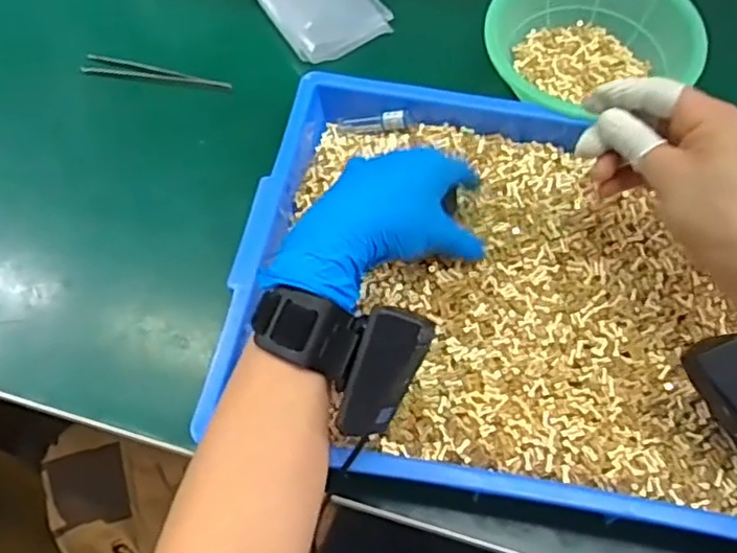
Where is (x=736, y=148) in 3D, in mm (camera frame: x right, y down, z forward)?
(195, -67, 347)

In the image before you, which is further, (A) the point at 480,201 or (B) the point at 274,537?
(A) the point at 480,201

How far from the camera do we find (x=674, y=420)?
1.270 ft

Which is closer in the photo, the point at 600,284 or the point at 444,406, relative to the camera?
the point at 444,406

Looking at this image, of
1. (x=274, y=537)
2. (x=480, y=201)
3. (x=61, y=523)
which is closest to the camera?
(x=274, y=537)

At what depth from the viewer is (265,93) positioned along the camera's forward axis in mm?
572

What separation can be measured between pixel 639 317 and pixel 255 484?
0.260 m

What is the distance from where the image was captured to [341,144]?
52.2cm

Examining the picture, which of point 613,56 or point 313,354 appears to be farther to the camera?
point 613,56

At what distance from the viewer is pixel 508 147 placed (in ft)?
1.658

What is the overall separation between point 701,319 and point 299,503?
0.913 feet

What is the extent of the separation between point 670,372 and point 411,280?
17.1 centimetres

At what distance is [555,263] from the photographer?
1.445 feet

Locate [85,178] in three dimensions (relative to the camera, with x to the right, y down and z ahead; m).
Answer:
(-0.230, -0.079, 0.560)

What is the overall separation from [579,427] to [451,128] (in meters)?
0.245

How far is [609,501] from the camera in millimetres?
362

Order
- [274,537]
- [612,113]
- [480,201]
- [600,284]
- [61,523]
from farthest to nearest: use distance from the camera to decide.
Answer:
[61,523] → [480,201] → [600,284] → [612,113] → [274,537]

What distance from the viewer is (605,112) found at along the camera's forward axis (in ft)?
1.262

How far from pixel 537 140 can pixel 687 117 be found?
154mm

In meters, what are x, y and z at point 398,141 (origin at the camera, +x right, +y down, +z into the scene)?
(0.024, -0.101, 0.509)

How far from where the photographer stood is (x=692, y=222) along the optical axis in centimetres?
36.1

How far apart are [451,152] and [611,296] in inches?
6.31

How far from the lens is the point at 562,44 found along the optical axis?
565mm
